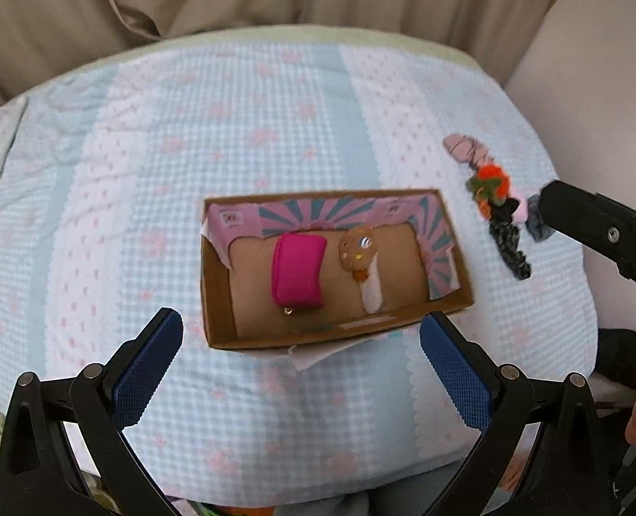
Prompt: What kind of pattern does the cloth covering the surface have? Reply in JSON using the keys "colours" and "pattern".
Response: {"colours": ["light blue", "white", "pink"], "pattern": "checks and stripes with small pink motifs"}

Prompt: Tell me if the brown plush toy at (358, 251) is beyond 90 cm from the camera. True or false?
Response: false

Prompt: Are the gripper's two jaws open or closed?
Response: Open, spread apart

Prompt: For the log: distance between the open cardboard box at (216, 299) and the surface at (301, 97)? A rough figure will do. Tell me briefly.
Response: Somewhere around 44 cm.

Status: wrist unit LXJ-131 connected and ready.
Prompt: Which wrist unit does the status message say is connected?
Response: The connected wrist unit is LXJ-131.

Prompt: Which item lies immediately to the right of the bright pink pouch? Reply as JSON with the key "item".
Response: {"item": "a brown item with a round head and a pale lower part"}

